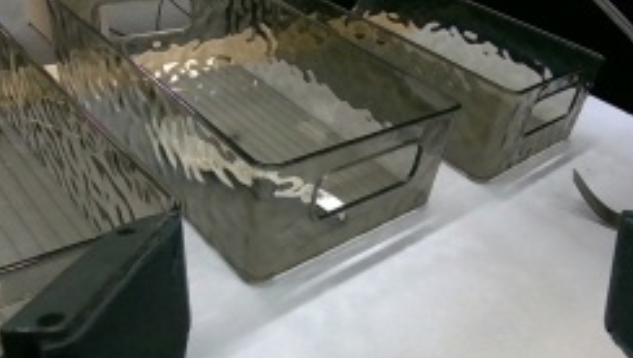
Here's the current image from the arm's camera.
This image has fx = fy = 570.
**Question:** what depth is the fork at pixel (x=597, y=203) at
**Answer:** 406 mm

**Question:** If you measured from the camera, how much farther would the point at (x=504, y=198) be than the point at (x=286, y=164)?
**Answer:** 144 mm

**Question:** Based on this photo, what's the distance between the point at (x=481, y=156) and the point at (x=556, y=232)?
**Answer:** 76 mm

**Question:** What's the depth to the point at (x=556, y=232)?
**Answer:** 380 mm

